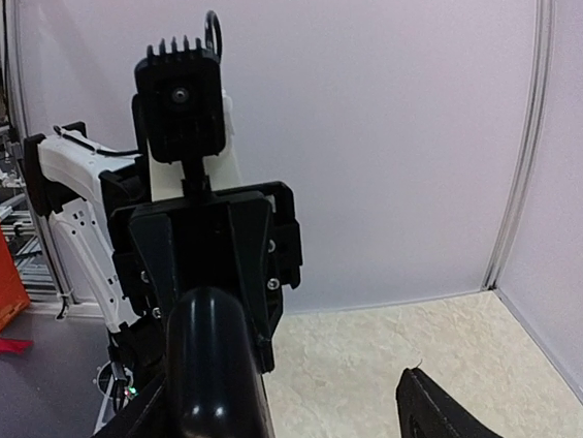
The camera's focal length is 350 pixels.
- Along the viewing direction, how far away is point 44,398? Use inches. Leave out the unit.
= 17.8
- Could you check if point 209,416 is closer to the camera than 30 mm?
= no
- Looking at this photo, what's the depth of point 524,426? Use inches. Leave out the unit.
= 16.7
